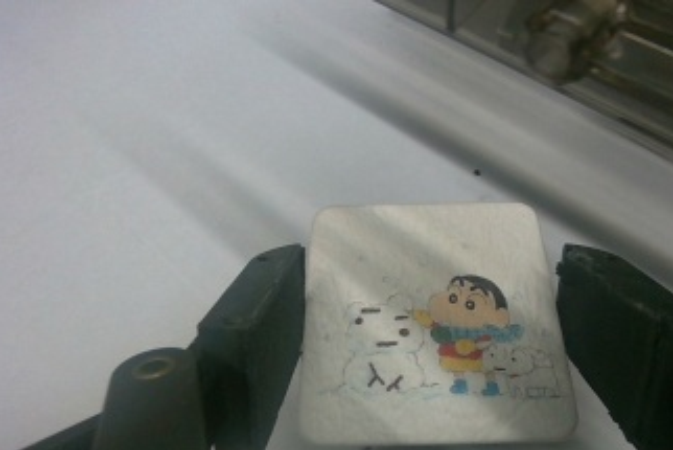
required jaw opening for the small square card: 1.9 in
